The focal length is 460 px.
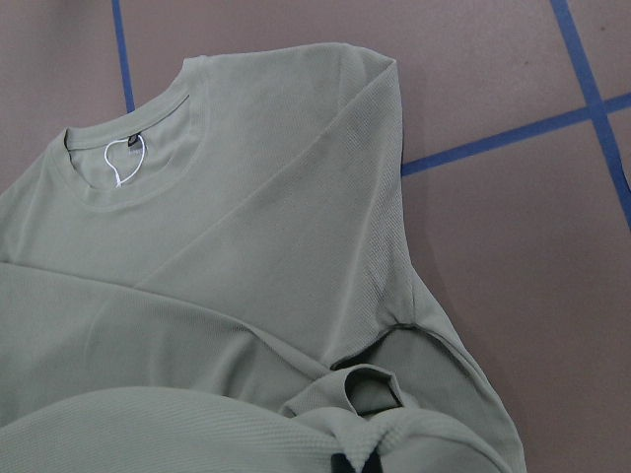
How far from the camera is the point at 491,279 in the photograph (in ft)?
1.107

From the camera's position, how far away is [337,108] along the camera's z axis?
393 mm

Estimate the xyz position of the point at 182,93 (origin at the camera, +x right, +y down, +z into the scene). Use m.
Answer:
(-0.133, -0.141, 0.452)

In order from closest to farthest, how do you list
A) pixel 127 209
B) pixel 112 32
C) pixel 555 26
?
1. pixel 555 26
2. pixel 127 209
3. pixel 112 32

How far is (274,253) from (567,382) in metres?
0.241

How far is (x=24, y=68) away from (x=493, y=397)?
0.607 meters

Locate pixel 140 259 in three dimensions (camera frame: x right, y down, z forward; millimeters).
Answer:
(-172, 24, 445)

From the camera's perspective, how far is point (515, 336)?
0.327m

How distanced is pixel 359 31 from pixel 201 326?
0.298 m

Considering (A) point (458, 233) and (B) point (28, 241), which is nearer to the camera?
(A) point (458, 233)

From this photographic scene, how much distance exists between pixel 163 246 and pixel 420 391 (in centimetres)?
26.7

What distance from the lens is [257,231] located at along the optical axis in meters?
0.404

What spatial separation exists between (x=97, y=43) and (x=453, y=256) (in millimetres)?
442

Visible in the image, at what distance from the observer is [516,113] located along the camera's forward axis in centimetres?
34.5

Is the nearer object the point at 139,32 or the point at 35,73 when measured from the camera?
the point at 139,32

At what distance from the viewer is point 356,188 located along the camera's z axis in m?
0.375

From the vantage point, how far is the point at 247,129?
422 millimetres

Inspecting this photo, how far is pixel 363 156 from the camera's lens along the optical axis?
37.4 cm

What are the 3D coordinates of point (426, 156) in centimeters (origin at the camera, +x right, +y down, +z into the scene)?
(8.8, -6.3, 36.6)

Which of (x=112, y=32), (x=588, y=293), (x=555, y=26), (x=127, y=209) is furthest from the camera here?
(x=112, y=32)

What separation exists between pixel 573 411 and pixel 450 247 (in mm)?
138

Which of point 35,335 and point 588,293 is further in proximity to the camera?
point 35,335

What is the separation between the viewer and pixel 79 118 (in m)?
0.498
